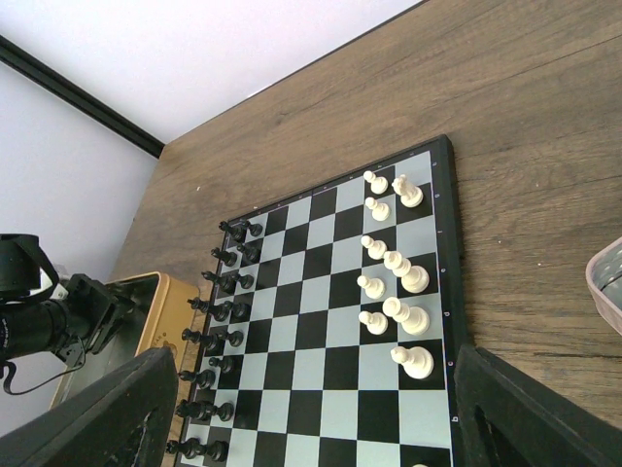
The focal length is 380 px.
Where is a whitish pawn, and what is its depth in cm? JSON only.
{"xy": [379, 187], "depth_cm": 33.3}
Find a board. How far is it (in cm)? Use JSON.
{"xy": [316, 388], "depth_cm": 29.2}
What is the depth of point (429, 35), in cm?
41.5
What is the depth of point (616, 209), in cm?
23.0
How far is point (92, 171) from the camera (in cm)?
76.7
